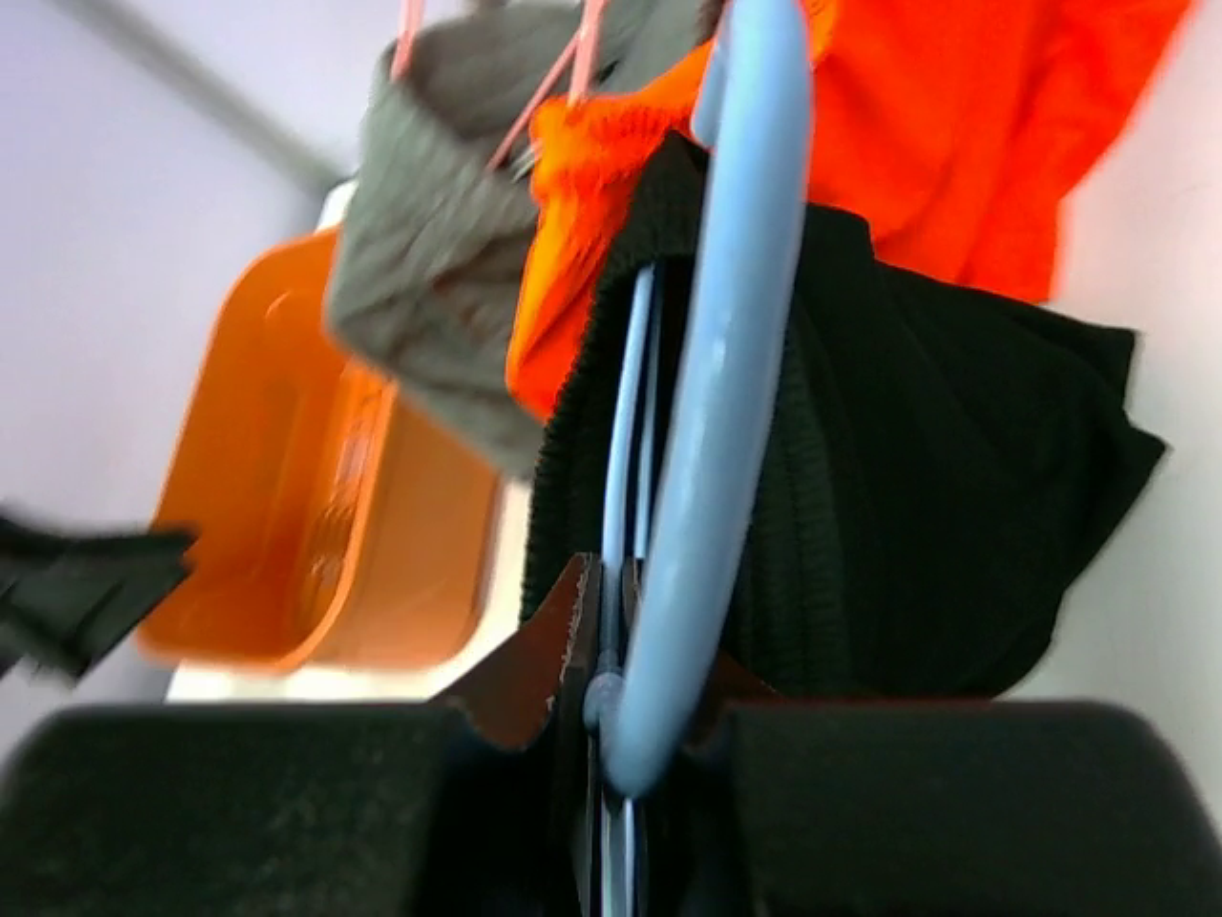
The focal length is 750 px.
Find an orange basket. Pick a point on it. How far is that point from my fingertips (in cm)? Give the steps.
Where the fingertips would meet: at (609, 564), depth ≈ 14.9 cm
Orange basket: at (291, 577), depth ≈ 74.2 cm
Ahead = object depth − fingertip depth = 74.2 − 14.9 = 59.3 cm
Right of the fingertips ≈ -32.5 cm
Down from the fingertips ≈ 9.1 cm
Total distance = √(ahead² + right² + down²) = √(59.3² + (-32.5)² + 9.1²) = 68.2 cm
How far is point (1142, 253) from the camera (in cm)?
46.7
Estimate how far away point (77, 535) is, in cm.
43.4
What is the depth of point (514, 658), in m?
0.089
